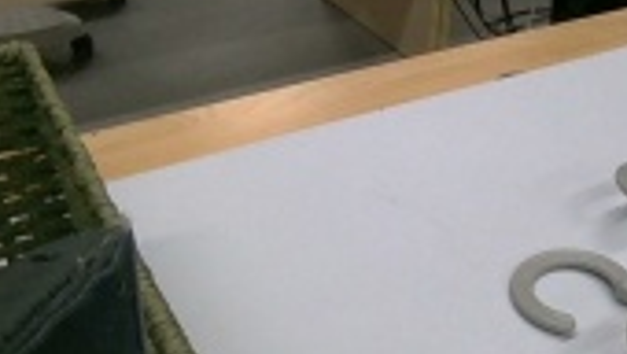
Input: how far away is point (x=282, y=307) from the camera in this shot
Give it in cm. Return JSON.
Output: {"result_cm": 39.1}
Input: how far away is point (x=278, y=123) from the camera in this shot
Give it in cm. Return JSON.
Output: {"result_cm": 56.4}
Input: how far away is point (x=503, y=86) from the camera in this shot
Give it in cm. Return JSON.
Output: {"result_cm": 58.6}
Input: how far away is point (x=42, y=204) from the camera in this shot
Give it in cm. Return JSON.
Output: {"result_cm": 39.6}
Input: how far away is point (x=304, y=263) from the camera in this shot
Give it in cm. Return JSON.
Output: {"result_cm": 41.9}
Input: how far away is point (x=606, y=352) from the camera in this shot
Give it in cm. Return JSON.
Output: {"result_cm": 36.0}
